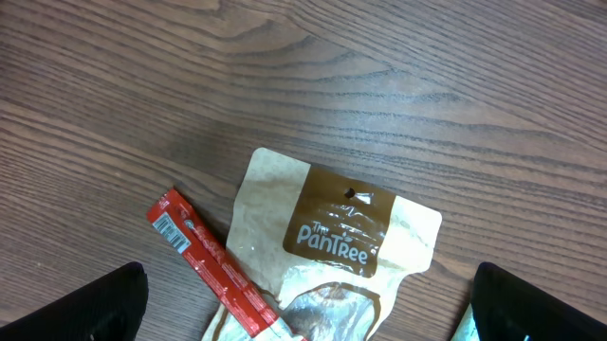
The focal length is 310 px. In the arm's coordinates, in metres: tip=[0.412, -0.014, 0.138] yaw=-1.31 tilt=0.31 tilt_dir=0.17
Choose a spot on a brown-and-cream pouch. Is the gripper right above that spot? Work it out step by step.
Brown-and-cream pouch: at (329, 238)
Where the gripper would land: (298, 192)
Offset right in the picture ≈ 0.022 m
Offset up in the picture ≈ -0.031 m
Picture right, in the arm's axes = (cos(yaw), sin(yaw)) = (cos(-1.31), sin(-1.31)) = (0.258, -0.966)
Picture up, in the arm's axes = (-sin(yaw), cos(yaw)) = (0.966, 0.258)
Move = offset right × picture right + offset up × picture up = 0.022 × (0.258, -0.966) + (-0.031) × (0.966, 0.258) = (-0.024, -0.029) m
Goal = tip + move = (0.412, -0.014) + (-0.024, -0.029) = (0.388, -0.043) m
Length of the move = √((-0.024)² + (-0.029)²) = 0.038 m
Lined up (within 0.02 m)? 0.038 ≥ 0.02, so no
